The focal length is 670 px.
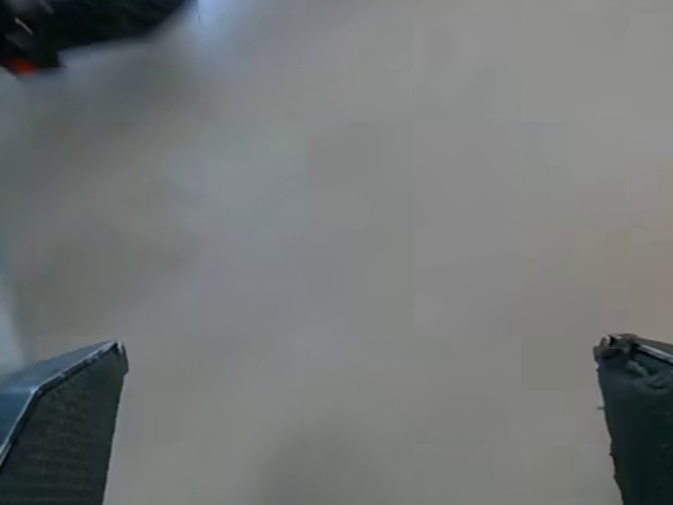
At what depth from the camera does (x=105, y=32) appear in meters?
0.31

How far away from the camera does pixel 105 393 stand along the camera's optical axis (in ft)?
0.29

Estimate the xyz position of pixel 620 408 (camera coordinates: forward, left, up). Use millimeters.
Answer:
(91, -39, -21)

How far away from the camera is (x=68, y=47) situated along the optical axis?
31.3 cm

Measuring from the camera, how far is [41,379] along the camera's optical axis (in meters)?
0.07

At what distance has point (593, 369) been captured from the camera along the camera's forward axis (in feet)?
0.39

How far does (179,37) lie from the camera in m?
0.33

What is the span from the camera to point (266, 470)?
0.420 feet

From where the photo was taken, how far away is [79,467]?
77 millimetres

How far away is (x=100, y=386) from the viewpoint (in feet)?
0.29
